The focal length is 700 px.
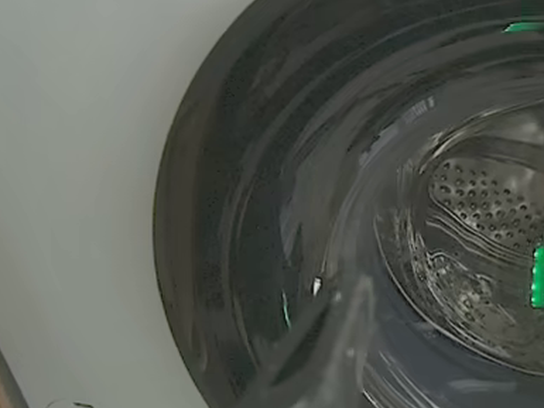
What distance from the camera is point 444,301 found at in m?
0.511

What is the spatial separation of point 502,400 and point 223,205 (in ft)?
0.857

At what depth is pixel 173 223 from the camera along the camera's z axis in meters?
0.479

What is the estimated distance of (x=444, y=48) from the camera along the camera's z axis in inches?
14.17

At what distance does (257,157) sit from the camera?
0.435 m

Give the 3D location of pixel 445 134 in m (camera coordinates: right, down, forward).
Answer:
(0.099, -0.042, 0.409)

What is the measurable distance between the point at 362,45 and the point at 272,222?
0.135 meters

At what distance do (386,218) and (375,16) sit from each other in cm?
15.0

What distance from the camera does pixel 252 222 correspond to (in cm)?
46.1

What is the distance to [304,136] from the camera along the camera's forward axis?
42.0 centimetres

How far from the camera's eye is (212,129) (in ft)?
1.437

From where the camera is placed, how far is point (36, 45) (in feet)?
1.717

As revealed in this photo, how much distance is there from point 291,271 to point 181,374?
17.8 cm

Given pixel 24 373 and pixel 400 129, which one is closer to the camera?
pixel 400 129

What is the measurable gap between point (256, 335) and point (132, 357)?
16.0 centimetres

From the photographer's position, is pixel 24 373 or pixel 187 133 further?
pixel 24 373

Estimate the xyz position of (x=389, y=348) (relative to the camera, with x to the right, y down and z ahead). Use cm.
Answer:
(8.2, 10.6, 51.2)

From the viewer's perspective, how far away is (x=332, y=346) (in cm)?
9.7

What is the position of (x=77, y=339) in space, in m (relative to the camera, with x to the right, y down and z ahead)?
(-0.150, 0.111, 0.636)

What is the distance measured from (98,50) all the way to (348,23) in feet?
0.632
